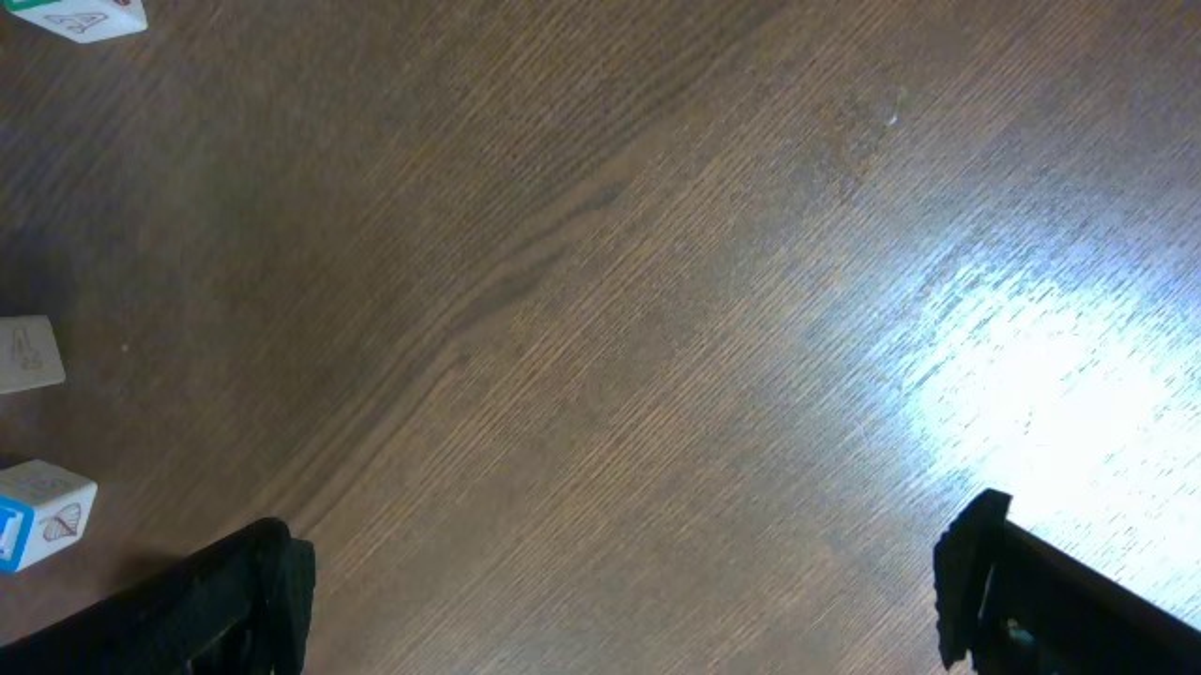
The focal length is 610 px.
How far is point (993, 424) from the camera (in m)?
0.267
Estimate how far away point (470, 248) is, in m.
0.260
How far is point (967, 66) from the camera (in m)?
0.250
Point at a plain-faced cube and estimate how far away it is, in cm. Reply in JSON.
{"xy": [47, 495], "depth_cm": 25.3}
